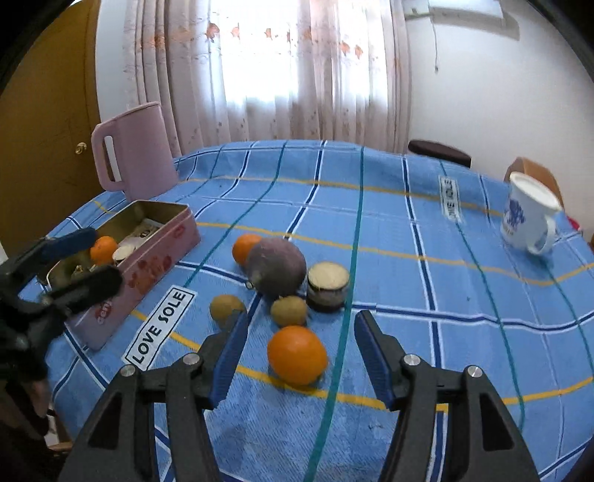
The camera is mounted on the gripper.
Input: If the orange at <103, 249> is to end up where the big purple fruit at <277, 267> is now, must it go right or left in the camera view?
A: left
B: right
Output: B
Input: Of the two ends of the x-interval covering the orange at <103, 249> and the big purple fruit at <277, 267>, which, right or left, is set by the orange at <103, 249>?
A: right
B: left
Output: B
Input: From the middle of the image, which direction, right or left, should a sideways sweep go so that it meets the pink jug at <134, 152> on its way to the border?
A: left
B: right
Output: A
